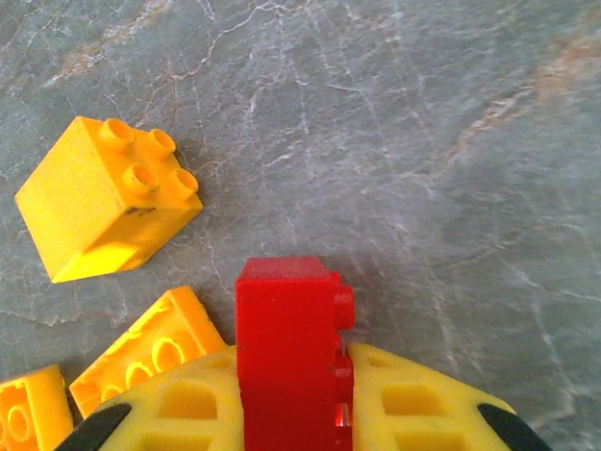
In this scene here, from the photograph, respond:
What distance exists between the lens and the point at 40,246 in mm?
111

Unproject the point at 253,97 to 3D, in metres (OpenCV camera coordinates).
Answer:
(-0.014, -0.039, 0.115)

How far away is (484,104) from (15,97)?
0.191m

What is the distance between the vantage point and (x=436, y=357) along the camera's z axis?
0.311 ft

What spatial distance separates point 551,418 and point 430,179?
2.41 inches

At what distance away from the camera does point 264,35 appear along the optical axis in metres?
0.112

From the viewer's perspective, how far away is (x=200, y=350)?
0.112 metres

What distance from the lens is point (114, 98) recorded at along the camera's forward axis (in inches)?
5.52

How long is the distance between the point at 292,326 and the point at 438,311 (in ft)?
0.137

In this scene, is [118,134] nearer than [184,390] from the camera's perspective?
No

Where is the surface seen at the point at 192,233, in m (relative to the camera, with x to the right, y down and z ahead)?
(-0.036, 0.003, 0.127)

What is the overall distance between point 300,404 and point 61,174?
0.090 m

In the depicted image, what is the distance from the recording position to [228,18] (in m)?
0.117

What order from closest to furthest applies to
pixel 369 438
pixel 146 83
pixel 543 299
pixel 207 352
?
pixel 369 438, pixel 543 299, pixel 207 352, pixel 146 83

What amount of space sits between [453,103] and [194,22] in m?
0.088

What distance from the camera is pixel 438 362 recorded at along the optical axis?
95 millimetres

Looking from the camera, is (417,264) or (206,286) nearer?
(417,264)

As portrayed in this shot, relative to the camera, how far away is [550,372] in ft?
0.277

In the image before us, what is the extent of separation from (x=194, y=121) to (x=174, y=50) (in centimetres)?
2.7

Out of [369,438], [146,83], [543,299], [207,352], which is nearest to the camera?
[369,438]

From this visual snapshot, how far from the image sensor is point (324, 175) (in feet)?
0.347

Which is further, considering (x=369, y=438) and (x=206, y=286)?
(x=206, y=286)

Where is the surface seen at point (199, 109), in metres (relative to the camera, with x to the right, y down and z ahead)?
(-0.033, -0.038, 0.123)
